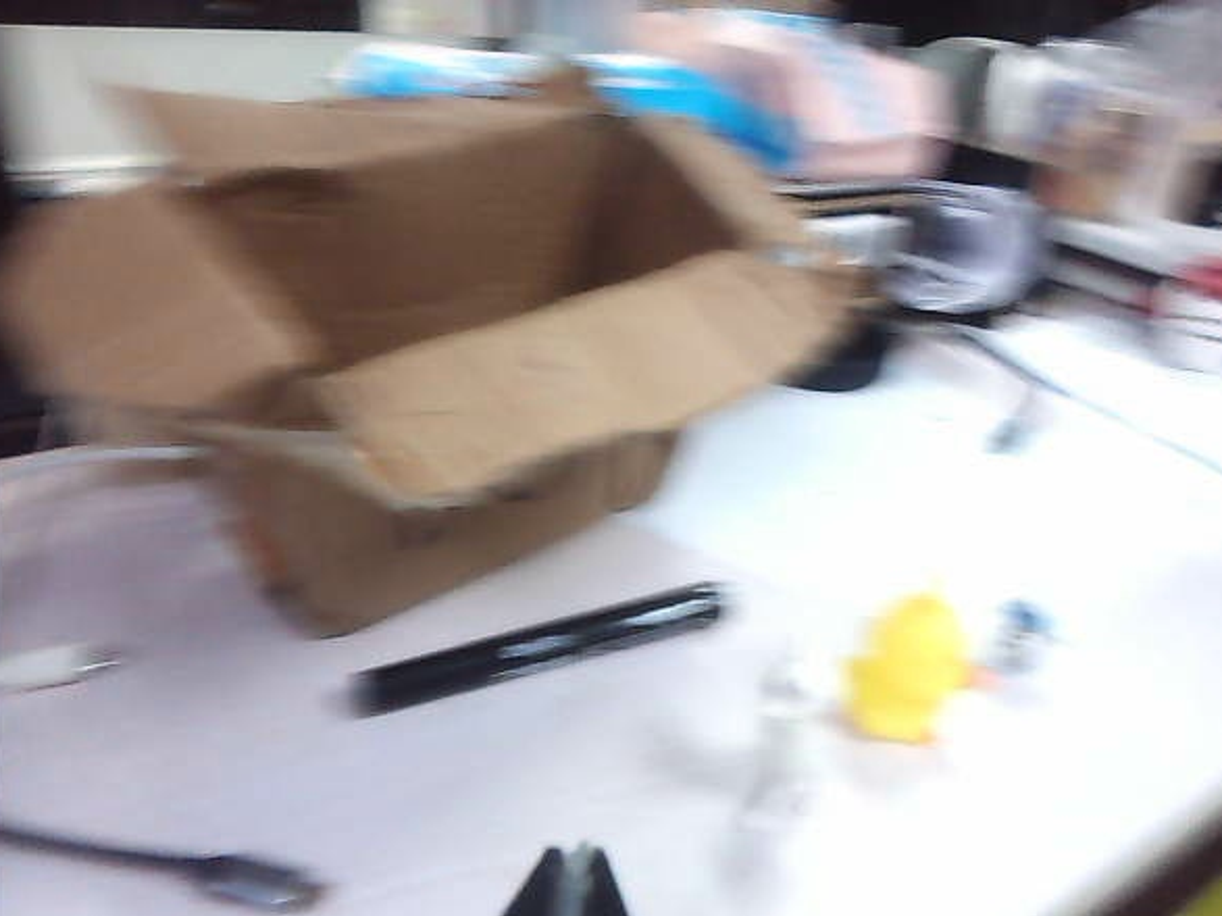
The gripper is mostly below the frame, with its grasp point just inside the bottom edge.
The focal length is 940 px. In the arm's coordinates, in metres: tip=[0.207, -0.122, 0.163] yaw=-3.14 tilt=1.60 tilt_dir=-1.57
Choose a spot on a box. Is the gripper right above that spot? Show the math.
Box: at (400, 307)
Spot straight below the gripper: below the image
Offset right in the image: about -0.102 m
Offset up in the image: about 0.314 m
Image right, in the arm's axes = (cos(yaw), sin(yaw)) = (cos(-3.14), sin(-3.14)) = (-1.000, -0.002)
Image up, in the arm's axes = (-sin(yaw), cos(yaw)) = (0.002, -1.000)
Move = offset right * image right + offset up * image up = -0.102 * (-1.000, -0.002) + 0.314 * (0.002, -1.000) = (0.103, -0.314) m
Target = tip + move = (0.207, -0.122) + (0.103, -0.314) = (0.310, -0.436) m
Length of the move = sqrt(0.103^2 + (-0.314)^2) = 0.330 m
Lined up (within 0.02 m)? 0.330 >= 0.02, so no
